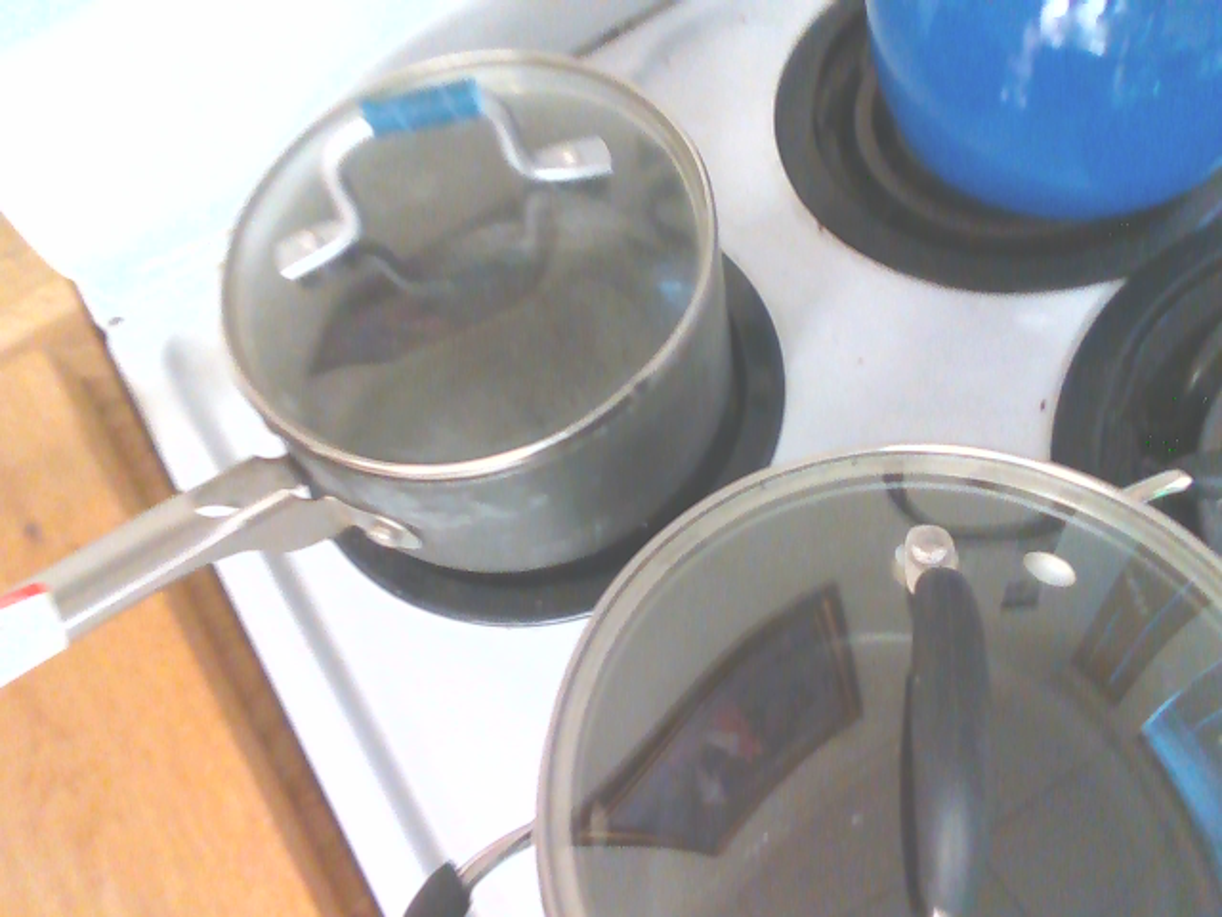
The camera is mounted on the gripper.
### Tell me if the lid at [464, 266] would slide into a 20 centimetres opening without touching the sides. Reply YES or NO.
YES

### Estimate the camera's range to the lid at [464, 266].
35.9 centimetres from the camera.

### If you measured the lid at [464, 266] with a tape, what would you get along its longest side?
It's about 15.3 centimetres long.

